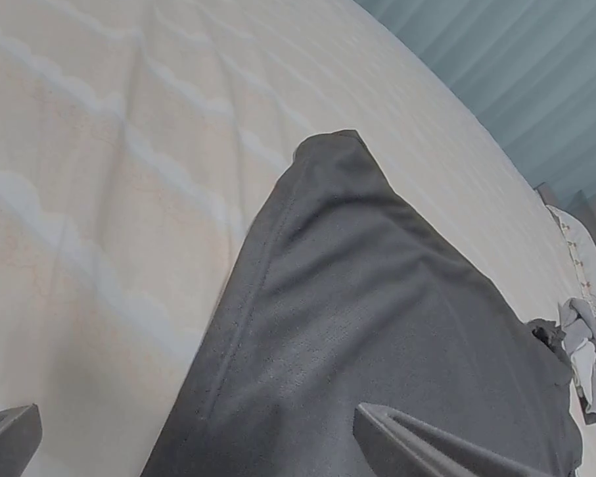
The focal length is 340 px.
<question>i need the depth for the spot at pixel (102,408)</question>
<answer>10.1 centimetres, roughly.</answer>
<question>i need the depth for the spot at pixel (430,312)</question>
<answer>26.9 centimetres, roughly.</answer>
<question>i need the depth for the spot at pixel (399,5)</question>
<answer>122.9 centimetres, roughly.</answer>
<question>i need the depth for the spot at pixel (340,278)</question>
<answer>21.2 centimetres, roughly.</answer>
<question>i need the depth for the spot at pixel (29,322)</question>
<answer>9.6 centimetres, roughly.</answer>
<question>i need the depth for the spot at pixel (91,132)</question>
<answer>15.3 centimetres, roughly.</answer>
